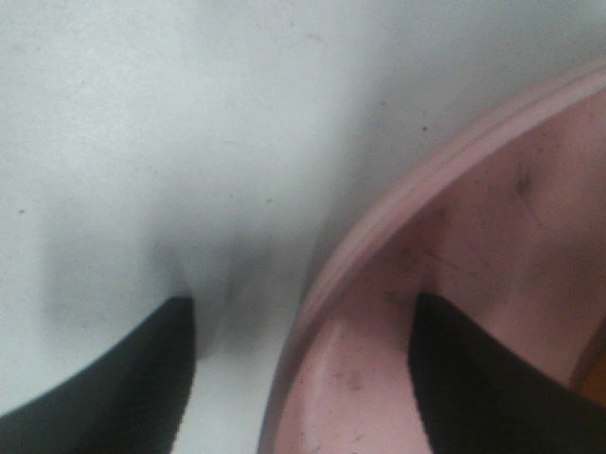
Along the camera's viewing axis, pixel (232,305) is 10.7 cm out.
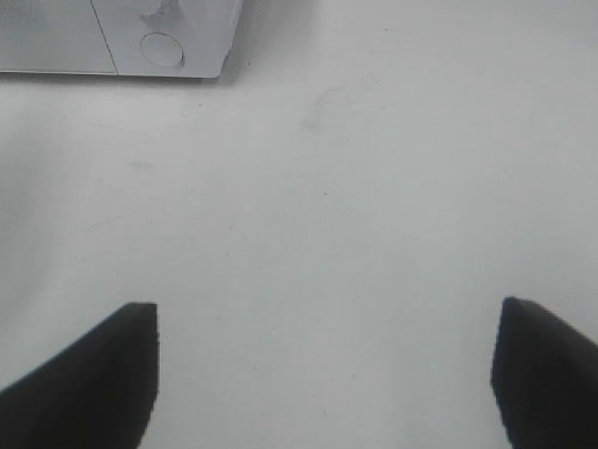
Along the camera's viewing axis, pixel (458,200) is 43.8 cm out.
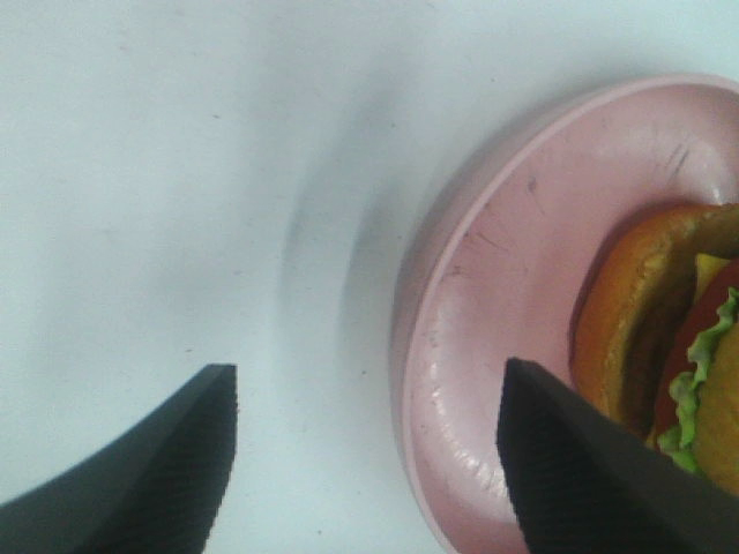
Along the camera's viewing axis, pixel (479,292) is 21.0 cm out.
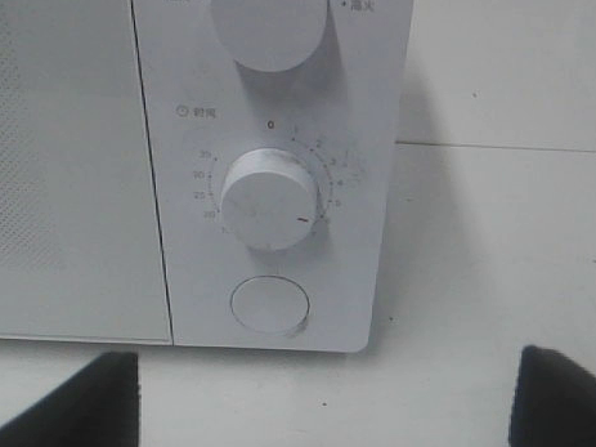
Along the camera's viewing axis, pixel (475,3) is 83.3 cm out.
